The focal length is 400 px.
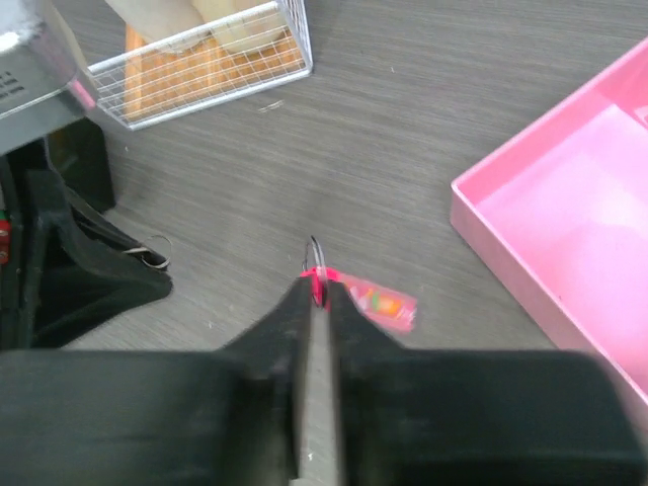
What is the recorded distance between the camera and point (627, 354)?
24.1 centimetres

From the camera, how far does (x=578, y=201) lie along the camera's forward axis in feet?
0.885

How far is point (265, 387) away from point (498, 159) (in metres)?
0.216

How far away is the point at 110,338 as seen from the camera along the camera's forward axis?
0.344 metres

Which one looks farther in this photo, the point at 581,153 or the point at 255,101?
the point at 255,101

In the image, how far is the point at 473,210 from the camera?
0.723ft

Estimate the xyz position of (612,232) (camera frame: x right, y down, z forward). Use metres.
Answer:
(0.190, -0.007, 0.260)

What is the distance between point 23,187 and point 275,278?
0.675 feet

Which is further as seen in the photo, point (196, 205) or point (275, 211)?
point (196, 205)

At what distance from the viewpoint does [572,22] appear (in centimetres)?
30.9

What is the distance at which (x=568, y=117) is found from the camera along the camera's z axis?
24.3 cm

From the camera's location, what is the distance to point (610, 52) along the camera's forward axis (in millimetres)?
295

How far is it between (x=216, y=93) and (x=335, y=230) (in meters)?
0.186

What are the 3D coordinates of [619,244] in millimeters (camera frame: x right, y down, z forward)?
(192, 1, 257)

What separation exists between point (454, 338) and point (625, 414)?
0.253m

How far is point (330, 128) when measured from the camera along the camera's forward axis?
1.121 ft

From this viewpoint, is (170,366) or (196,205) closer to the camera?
(170,366)
